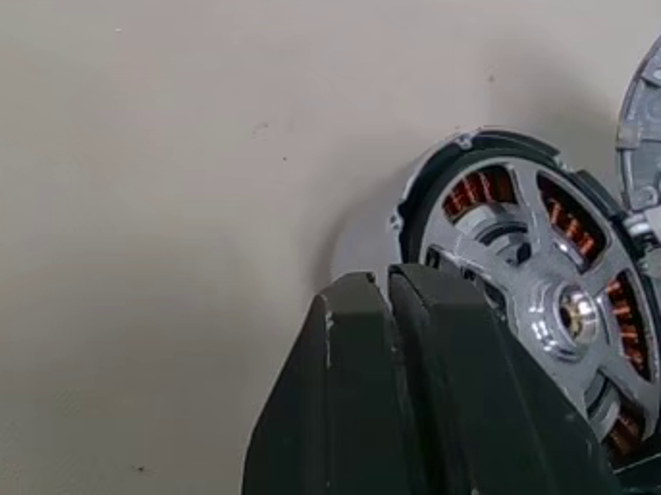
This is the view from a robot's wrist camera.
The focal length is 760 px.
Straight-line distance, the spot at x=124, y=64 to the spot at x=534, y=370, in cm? Estimated: 12.7 cm.
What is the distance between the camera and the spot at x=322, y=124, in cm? 19.4 cm.
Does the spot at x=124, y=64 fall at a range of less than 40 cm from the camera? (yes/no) Yes
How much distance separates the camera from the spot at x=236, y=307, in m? The spot at x=236, y=307 sits about 0.158 m away.
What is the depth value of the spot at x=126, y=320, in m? Around 0.143 m.
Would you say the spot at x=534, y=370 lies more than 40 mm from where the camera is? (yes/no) Yes
